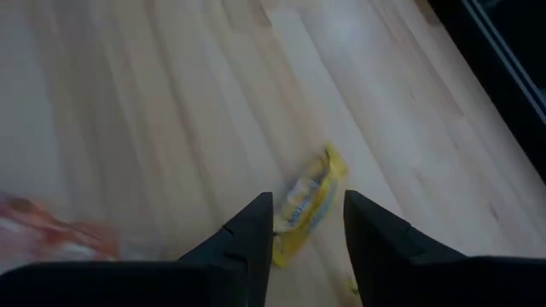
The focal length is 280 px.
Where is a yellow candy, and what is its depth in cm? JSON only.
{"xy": [304, 203], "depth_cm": 13.1}
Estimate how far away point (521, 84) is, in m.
0.199
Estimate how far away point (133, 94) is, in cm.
12.6
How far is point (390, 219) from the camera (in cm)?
7.8
